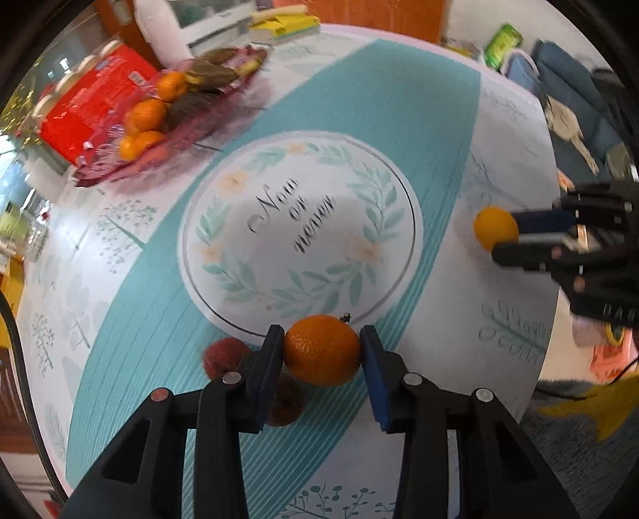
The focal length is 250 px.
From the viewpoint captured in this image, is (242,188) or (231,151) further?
(231,151)

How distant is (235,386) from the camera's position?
7.2cm

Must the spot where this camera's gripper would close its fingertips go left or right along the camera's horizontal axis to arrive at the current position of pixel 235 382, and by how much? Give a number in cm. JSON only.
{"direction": "left", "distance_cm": 2.8}

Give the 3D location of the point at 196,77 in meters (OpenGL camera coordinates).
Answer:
(-0.119, 0.190, -0.163)

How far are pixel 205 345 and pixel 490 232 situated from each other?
211mm

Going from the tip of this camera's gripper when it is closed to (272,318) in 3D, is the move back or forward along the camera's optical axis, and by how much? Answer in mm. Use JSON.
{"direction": "forward", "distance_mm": 32}

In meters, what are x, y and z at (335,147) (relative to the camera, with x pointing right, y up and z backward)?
(0.016, 0.117, -0.213)

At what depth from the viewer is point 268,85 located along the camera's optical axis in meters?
0.27

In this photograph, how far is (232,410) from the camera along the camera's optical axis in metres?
0.07

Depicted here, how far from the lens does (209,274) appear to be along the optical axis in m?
0.18

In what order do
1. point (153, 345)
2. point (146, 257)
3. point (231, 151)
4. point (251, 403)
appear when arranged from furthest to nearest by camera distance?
1. point (231, 151)
2. point (146, 257)
3. point (153, 345)
4. point (251, 403)

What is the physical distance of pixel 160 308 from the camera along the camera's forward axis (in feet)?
0.56

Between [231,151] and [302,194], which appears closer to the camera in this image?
[302,194]

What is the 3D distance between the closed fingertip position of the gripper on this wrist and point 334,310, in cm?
3.3

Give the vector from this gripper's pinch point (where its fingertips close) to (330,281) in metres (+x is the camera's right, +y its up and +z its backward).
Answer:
(0.009, 0.027, -0.037)

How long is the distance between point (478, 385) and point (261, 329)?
159 millimetres

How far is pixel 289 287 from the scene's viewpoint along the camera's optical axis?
6.65 inches

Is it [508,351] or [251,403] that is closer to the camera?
[251,403]

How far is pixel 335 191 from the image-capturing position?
0.19 meters

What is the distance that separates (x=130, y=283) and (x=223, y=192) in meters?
0.13

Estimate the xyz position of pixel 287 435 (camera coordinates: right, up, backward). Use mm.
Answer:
(-20, -107, -134)

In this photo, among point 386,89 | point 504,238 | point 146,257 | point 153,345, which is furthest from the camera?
point 386,89

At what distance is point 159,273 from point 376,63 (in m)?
0.42

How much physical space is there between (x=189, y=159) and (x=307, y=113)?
5.64 inches

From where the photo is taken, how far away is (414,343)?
0.15 metres

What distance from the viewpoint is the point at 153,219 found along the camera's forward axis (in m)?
0.20

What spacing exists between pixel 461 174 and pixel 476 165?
30 millimetres
